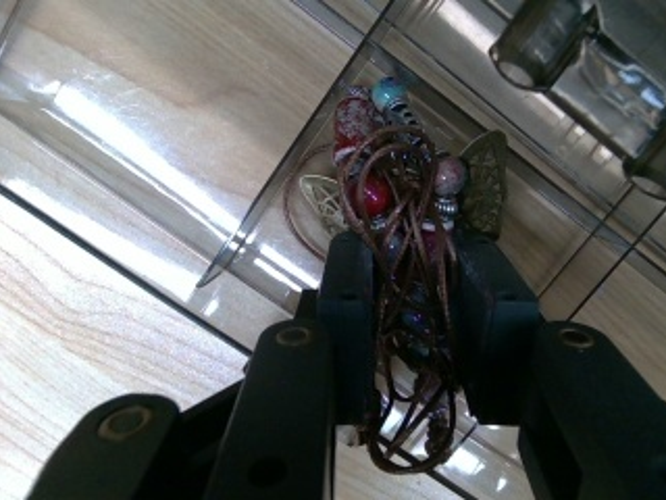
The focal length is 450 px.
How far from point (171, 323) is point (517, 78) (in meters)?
0.105

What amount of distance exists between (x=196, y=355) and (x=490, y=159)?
3.61 inches

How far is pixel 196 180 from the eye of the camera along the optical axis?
0.389 ft

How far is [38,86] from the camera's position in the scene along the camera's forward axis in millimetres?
117

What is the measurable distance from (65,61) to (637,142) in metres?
0.125

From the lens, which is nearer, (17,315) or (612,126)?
(612,126)

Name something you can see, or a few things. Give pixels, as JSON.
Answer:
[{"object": "beaded cord bracelet", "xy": [404, 196]}]

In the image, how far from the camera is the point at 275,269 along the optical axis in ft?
0.399

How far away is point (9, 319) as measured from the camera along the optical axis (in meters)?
0.129

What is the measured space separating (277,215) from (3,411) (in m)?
0.095

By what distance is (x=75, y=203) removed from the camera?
122 mm

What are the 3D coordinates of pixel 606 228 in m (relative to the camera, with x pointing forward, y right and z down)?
(0.113, 0.072, -0.006)

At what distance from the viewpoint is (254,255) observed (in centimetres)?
12.1

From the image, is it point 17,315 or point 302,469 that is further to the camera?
point 17,315

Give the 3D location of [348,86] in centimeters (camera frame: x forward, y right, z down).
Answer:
(11.0, 0.4, -4.0)

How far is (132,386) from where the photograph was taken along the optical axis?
0.130 meters

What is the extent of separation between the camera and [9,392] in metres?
0.132

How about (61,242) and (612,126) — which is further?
(61,242)
